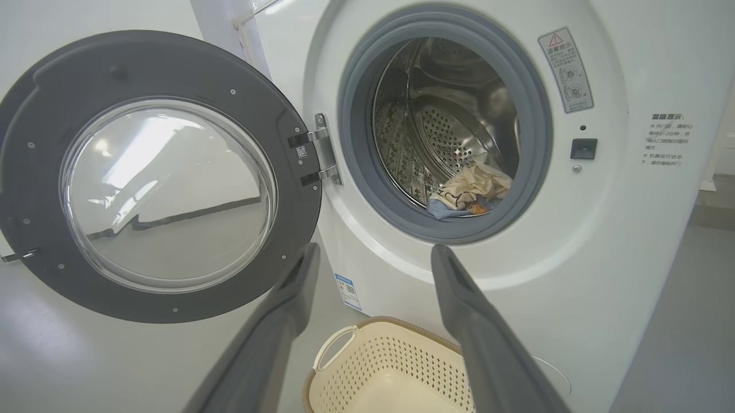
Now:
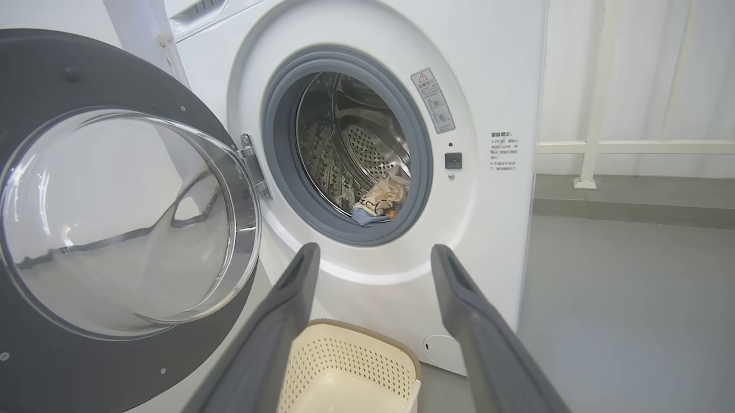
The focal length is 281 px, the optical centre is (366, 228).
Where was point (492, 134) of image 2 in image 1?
[655, 116]
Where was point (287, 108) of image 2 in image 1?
[368, 84]
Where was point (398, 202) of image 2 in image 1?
[485, 196]
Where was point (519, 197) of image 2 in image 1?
[678, 202]
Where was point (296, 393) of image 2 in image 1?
[354, 389]
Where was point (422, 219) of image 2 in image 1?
[525, 218]
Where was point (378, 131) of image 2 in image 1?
[458, 112]
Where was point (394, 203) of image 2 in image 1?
[478, 196]
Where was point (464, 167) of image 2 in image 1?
[598, 158]
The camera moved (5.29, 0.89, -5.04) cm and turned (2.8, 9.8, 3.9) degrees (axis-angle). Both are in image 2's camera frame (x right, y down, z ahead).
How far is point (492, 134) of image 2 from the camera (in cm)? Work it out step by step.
In image 1: (655, 116)
Lens distortion: too large to triangulate
Depth ≈ 32.6 cm
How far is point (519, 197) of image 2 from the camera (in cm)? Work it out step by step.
In image 1: (678, 202)
Lens distortion: too large to triangulate
Depth ≈ 34.5 cm
